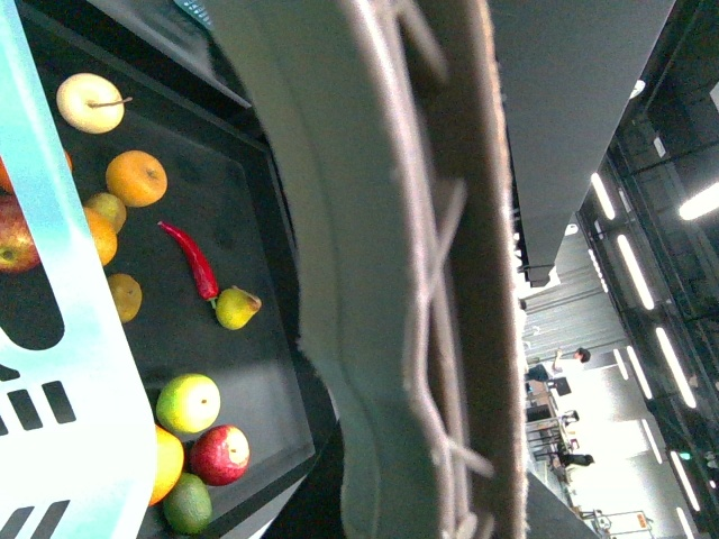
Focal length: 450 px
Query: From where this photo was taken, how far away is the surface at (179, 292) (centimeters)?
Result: 68.5
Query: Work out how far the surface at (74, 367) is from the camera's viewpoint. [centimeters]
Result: 20.1
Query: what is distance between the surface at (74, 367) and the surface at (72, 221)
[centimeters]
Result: 6.9
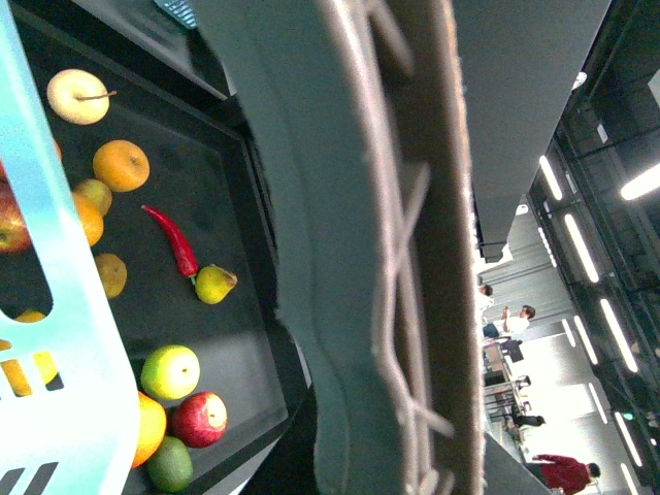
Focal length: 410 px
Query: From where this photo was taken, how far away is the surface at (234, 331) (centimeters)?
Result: 81.1
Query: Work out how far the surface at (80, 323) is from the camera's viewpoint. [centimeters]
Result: 19.2
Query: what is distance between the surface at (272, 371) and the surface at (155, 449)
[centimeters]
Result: 38.2
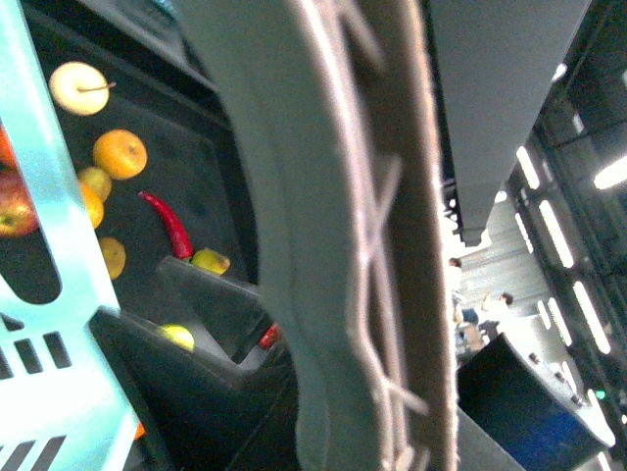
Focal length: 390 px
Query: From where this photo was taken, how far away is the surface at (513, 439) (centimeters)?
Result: 15.9
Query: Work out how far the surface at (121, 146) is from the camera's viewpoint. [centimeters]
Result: 61.6
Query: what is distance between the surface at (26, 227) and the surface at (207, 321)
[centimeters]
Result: 38.5
